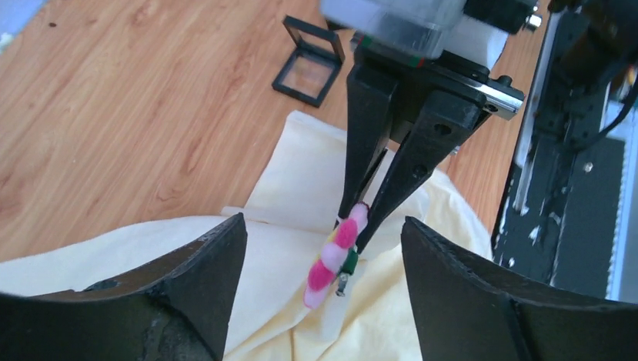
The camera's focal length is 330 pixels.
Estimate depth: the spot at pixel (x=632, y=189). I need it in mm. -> 369
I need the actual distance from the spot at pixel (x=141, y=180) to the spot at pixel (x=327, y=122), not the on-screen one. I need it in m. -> 0.238
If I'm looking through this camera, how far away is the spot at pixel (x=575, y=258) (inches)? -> 13.6
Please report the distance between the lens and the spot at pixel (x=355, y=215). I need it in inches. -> 7.4
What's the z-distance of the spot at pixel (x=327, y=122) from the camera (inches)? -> 16.6
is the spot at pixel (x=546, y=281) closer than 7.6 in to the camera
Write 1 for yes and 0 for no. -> 0
